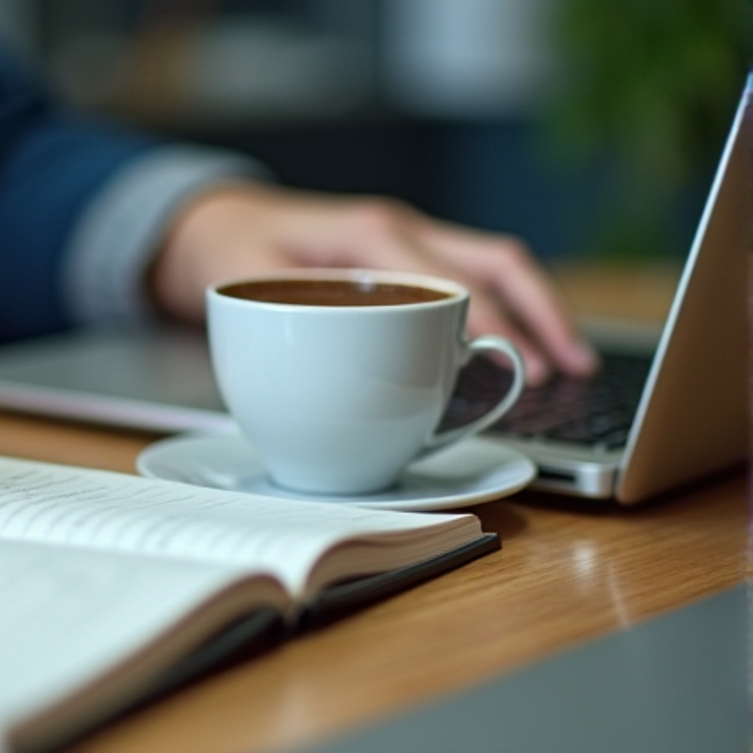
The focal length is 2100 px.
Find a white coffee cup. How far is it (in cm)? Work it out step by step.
Location: (343, 373)
Edge pixels: (215, 363), (521, 387)
Size in the image = √((521 − 215)² + (387 − 363)²) = 307 px
Real size ≈ 9.6 cm
Depth = focal length × real size ÷ size in the image = 2100 × 9.6 ÷ 307 = 65.7 cm
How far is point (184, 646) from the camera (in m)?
0.518
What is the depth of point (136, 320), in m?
1.034
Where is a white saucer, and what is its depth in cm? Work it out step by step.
Location: (410, 491)
Edge pixels: (138, 461), (528, 481)
Size in the image = √((528 − 138)² + (481 − 461)²) = 391 px
Real size ≈ 13.0 cm
Depth = focal length × real size ÷ size in the image = 2100 × 13.0 ÷ 391 = 69.8 cm
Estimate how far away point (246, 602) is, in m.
0.532
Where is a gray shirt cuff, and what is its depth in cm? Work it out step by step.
Location: (136, 229)
Edge pixels: (71, 316), (204, 148)
Size in the image = √((204 − 71)² + (316 − 148)²) = 214 px
Real size ≈ 10.5 cm
Depth = focal length × real size ÷ size in the image = 2100 × 10.5 ÷ 214 = 103.0 cm
